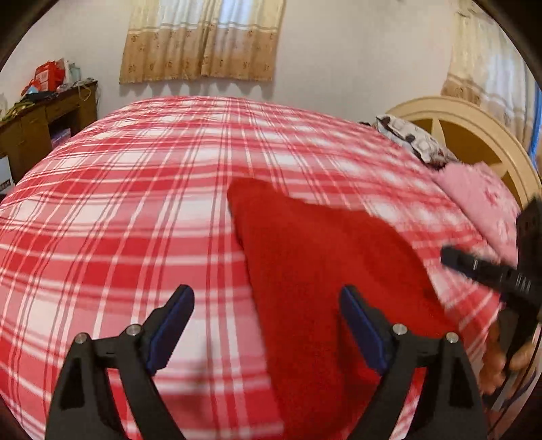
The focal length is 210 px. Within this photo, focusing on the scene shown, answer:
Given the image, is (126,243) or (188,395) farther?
(126,243)

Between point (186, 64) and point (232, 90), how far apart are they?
0.517 metres

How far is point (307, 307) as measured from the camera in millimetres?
141

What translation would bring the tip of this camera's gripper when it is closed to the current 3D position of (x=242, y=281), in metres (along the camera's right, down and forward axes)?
(-0.021, 0.013, 0.060)

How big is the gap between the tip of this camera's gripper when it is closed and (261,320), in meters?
0.039

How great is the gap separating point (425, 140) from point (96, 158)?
1.334 m

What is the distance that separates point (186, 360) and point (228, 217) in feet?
0.565

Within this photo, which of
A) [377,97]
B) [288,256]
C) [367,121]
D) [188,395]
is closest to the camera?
[188,395]

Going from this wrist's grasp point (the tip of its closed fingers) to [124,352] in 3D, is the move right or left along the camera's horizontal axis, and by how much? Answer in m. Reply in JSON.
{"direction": "left", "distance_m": 0.050}

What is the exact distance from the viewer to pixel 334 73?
1546 millimetres

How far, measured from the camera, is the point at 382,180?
458 millimetres

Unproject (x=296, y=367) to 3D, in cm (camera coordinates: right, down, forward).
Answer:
(2.2, 9.2, 11.8)

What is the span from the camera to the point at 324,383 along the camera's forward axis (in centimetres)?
10.8

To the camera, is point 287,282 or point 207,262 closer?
point 287,282

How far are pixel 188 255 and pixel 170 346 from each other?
13.4 centimetres

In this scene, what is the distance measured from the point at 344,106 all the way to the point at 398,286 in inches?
88.77

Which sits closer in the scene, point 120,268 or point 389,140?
point 120,268

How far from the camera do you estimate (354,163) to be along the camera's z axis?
495mm

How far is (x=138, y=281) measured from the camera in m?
0.167

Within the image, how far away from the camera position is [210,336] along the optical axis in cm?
14.6

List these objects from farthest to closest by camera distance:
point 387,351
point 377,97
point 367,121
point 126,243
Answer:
1. point 367,121
2. point 377,97
3. point 126,243
4. point 387,351

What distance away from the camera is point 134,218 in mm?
228

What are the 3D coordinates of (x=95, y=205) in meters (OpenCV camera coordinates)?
(-0.250, -0.038, 0.231)

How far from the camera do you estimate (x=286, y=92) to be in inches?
66.07

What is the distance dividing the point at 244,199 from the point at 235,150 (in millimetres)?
227

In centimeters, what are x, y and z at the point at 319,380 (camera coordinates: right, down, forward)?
(3.7, 10.1, 11.0)

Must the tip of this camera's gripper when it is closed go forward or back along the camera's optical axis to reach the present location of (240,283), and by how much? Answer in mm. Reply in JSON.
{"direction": "forward", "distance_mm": 58}
